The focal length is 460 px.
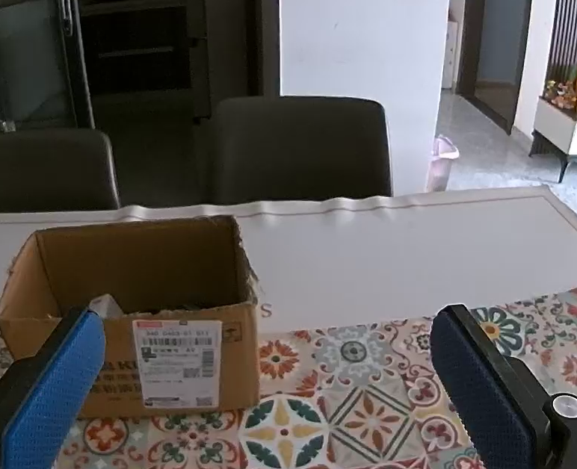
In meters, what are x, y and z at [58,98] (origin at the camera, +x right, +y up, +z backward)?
(-0.880, 0.507, -1.551)

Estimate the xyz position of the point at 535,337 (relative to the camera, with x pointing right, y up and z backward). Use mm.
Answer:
(324, -142, -535)

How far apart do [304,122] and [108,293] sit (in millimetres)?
570

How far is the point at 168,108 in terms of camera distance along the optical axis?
10.232 feet

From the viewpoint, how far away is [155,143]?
8.604 feet

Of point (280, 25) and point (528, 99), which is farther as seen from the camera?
point (528, 99)

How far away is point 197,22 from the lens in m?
1.578

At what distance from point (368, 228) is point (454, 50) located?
3369 mm

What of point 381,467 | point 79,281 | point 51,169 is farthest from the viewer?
point 51,169

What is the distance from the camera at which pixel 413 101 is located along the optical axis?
5.319 ft

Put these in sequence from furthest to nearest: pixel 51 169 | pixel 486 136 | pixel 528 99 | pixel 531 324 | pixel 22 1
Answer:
pixel 486 136 → pixel 528 99 → pixel 22 1 → pixel 51 169 → pixel 531 324

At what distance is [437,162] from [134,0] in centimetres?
239.4

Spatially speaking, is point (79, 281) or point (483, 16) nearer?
point (79, 281)

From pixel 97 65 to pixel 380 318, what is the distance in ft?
10.578

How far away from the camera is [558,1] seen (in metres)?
2.110

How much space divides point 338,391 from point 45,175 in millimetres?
661

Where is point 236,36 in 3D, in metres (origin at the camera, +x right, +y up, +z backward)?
(-0.192, 0.738, -1.609)

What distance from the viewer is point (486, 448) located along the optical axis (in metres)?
0.084

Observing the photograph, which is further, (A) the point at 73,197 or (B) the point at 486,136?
(B) the point at 486,136

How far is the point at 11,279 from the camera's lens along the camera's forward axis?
15.38 inches

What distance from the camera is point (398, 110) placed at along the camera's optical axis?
64.21 inches

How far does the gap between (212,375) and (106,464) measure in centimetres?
14.9

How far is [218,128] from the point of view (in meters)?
0.928
